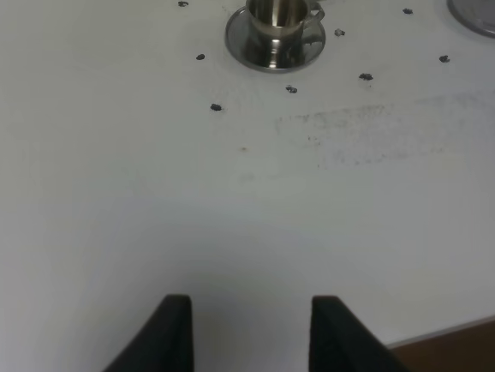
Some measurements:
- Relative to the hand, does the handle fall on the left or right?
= right
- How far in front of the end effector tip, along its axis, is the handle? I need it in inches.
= 16.2
